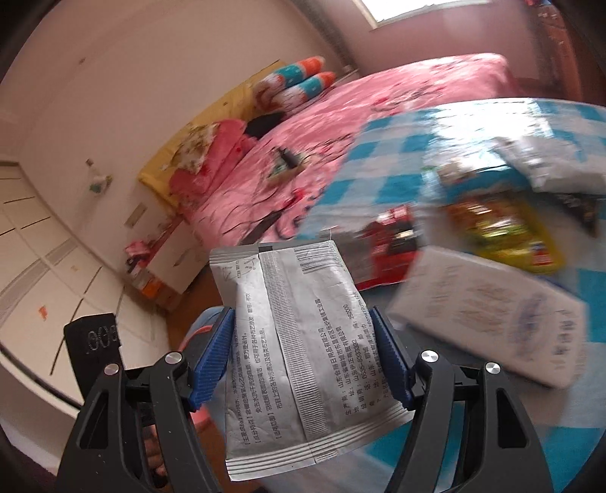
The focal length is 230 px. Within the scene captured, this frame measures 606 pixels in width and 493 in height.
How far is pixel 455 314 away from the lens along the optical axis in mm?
110

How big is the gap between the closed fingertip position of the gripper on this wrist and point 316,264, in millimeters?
30

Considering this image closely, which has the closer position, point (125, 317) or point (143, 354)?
point (143, 354)

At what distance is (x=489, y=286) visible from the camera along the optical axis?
102 mm

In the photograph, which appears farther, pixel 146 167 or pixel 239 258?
pixel 146 167

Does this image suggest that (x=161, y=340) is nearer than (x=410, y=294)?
No

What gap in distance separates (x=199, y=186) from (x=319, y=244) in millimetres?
1534

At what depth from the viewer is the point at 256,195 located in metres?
0.865

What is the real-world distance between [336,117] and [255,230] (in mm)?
686

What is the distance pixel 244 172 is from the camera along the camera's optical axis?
50.22 inches

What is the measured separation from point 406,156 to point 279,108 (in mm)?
1867

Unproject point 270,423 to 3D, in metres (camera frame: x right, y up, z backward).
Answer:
(-0.014, -0.071, -0.077)

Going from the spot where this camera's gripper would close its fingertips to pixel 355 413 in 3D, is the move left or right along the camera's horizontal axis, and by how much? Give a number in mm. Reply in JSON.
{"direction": "right", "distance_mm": 21}

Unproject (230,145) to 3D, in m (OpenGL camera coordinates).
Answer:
(-0.547, 0.769, -1.516)

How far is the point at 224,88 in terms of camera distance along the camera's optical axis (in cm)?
179.4

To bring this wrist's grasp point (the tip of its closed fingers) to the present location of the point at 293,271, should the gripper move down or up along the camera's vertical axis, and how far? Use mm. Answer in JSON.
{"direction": "up", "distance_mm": 25}

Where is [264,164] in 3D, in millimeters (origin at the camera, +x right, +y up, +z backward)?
(-212, 448, -1134)

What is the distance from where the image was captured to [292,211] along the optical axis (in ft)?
1.974

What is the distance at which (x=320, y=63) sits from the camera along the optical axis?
166.7 cm

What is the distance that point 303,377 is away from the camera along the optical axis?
0.092m

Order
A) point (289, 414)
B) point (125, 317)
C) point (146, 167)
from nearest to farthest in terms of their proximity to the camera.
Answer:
point (289, 414), point (125, 317), point (146, 167)

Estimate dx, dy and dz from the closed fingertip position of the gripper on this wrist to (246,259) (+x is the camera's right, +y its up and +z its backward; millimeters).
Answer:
(-36, 31, -8)

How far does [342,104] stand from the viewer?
1.076 meters

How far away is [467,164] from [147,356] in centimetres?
173.7

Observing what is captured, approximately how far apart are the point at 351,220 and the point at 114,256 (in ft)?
7.601

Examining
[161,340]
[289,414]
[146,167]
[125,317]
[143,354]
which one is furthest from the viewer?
[146,167]

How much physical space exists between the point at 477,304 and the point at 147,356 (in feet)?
5.557
